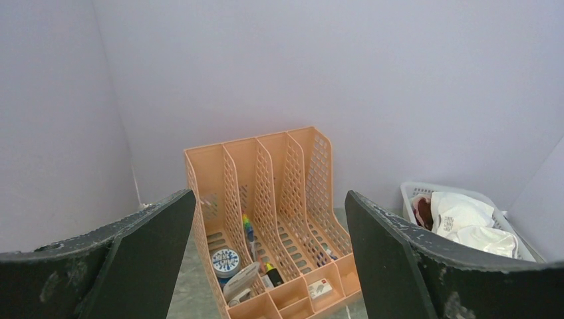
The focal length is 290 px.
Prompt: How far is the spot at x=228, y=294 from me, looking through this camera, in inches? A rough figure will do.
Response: Roughly 21 in from the viewpoint.

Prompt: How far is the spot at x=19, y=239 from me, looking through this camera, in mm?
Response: I'd say 382 mm.

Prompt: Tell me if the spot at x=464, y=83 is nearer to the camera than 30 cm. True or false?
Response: False.

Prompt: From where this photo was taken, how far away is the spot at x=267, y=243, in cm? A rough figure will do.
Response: I'd say 72 cm.

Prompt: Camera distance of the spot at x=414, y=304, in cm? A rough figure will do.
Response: I'd estimate 7 cm.

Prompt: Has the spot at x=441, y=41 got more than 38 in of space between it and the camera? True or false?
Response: False.

